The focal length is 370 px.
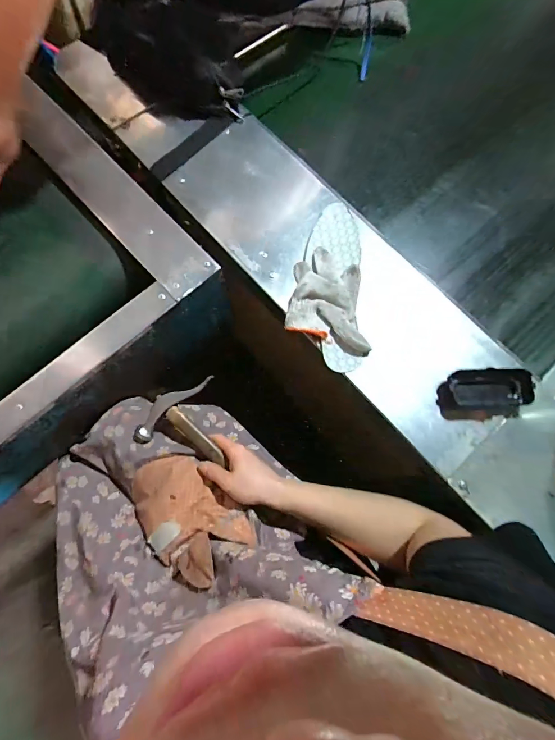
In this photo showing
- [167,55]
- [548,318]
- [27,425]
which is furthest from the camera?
[167,55]

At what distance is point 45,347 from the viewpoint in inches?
22.35

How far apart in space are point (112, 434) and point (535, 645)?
542mm

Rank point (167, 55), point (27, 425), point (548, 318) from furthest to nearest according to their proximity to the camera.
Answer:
point (167, 55)
point (548, 318)
point (27, 425)

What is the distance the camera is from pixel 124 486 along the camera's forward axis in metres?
0.58

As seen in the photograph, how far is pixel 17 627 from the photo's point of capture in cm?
104.4

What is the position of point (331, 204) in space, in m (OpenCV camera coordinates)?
(0.084, -0.261, 0.578)

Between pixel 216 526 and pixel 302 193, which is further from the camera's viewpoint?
pixel 302 193

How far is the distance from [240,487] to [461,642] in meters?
0.32

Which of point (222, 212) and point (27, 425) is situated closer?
point (27, 425)

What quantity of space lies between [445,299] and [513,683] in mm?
478

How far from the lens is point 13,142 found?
0.53 metres

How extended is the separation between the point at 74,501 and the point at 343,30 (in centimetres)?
99.3

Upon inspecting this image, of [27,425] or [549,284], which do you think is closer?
[27,425]

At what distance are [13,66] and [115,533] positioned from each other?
2.042 ft

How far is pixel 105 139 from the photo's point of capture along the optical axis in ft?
2.03

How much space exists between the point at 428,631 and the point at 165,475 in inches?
15.83

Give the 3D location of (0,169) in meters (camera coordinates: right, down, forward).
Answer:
(-0.402, -0.292, 0.535)

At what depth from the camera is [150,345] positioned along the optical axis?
55.4 cm

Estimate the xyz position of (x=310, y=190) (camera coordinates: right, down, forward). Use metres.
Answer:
(0.053, -0.284, 0.583)

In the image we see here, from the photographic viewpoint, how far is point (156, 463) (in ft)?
1.78

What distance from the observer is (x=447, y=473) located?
0.49m

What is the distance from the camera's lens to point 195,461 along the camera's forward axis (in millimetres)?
545
